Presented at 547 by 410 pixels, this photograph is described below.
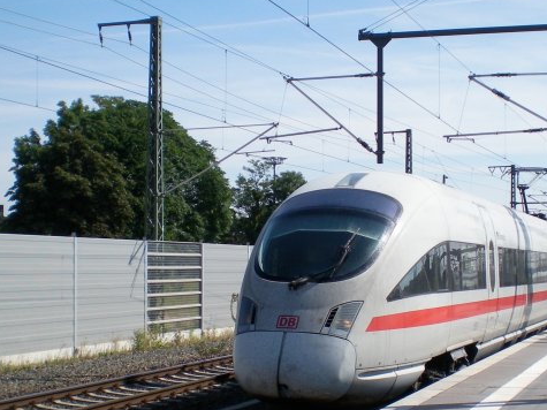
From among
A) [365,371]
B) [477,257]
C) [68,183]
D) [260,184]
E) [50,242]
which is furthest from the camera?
[260,184]

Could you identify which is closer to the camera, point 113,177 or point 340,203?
point 340,203

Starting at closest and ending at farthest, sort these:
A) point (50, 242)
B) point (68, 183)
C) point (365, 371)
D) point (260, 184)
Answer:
point (365, 371)
point (50, 242)
point (68, 183)
point (260, 184)

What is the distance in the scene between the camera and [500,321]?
1558cm

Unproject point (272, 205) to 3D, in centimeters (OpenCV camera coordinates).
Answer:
(-8, 5, 6902)

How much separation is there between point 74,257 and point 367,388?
11054 millimetres

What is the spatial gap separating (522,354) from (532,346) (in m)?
1.78

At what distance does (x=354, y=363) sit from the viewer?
966cm

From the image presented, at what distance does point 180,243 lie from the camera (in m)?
23.7

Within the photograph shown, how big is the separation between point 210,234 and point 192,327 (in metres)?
40.8

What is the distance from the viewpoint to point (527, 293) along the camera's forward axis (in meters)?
18.3

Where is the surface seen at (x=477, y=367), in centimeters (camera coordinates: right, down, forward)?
(304, 243, 1307)

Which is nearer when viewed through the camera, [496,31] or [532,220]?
[496,31]

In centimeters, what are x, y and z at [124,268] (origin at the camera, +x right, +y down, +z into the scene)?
(-349, 151, 2118)

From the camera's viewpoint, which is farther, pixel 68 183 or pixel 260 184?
pixel 260 184

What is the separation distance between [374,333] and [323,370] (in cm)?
83

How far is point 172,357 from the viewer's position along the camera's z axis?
740 inches

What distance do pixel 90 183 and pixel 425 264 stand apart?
41.2 meters

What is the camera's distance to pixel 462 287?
12828 millimetres

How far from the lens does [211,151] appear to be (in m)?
66.7

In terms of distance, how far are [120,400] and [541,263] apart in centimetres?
1189

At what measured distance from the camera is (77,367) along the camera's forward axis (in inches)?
666

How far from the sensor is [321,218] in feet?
36.2
